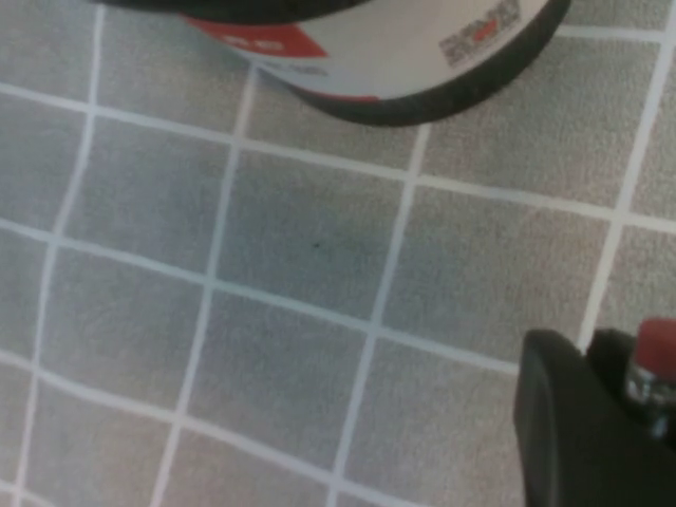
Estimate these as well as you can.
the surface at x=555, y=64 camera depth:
15.0 cm
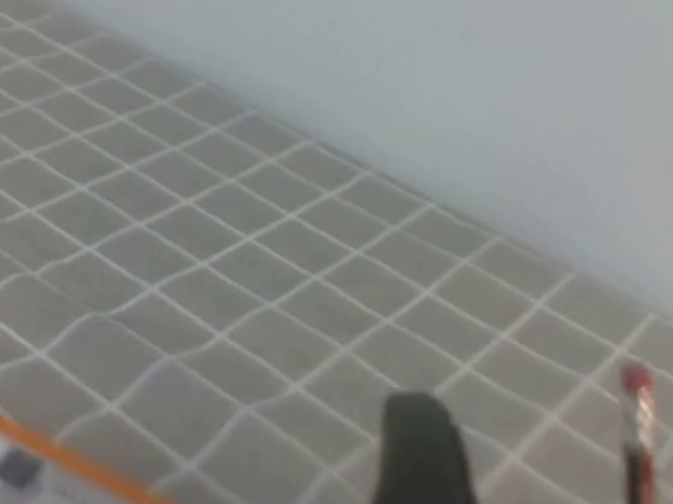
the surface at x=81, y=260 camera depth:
56.7 cm
